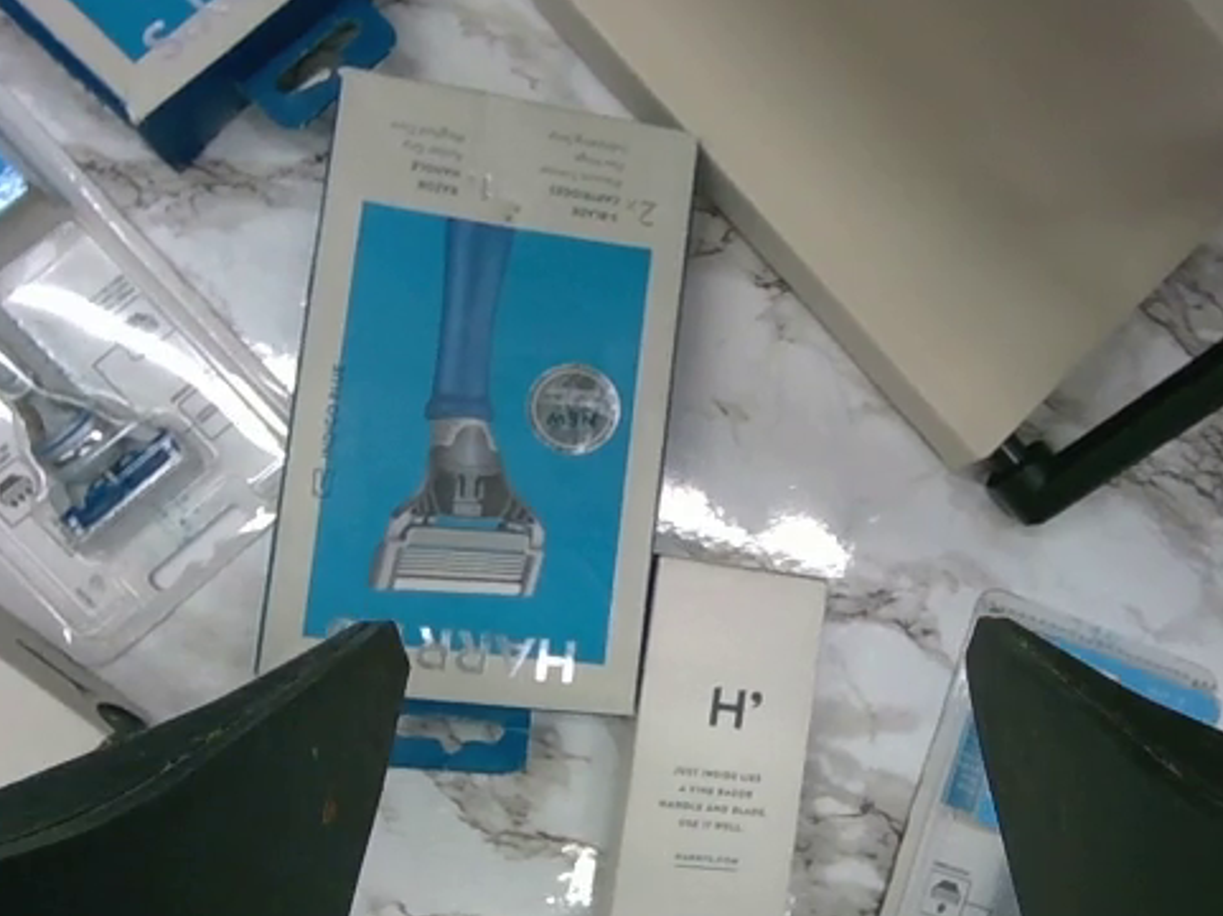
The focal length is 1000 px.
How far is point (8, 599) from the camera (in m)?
0.311
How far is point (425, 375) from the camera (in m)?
0.305
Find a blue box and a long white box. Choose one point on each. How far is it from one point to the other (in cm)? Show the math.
Blue box: at (197, 8), depth ≈ 29.9 cm
Long white box: at (728, 685), depth ≈ 31.7 cm
Gap in the image plane ≈ 26.3 cm
Depth gap = 31.7 - 29.9 = 1.8 cm
Total distance = √(gap in the image plane² + depth gap²) = √(26.3² + 1.8²) = 26.4 cm
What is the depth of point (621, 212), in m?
0.319
